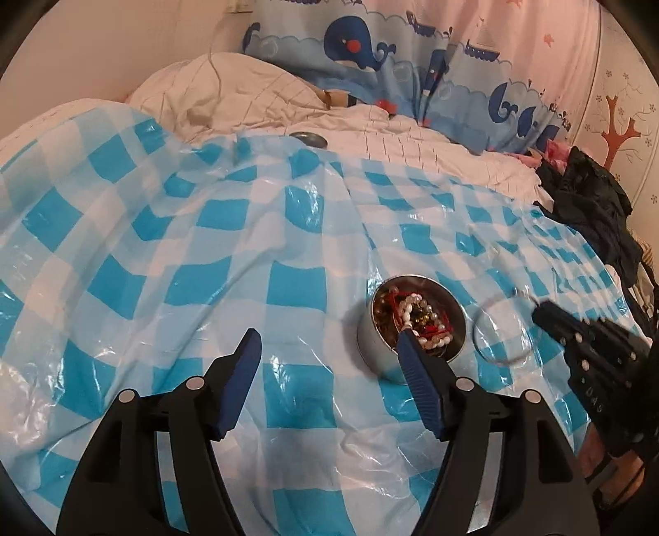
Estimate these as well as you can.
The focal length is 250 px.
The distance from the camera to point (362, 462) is 5.9 in.
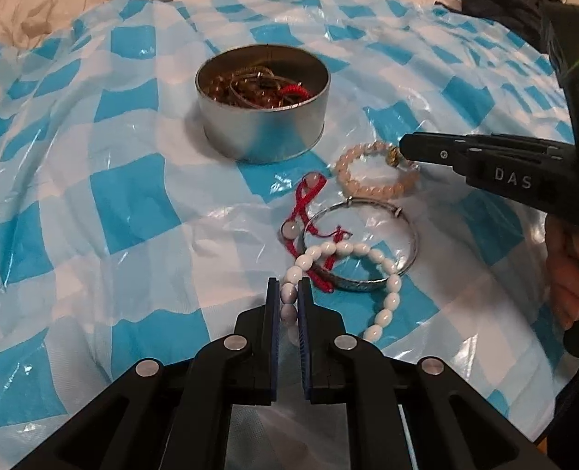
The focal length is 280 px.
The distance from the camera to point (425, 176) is 7.5 in.
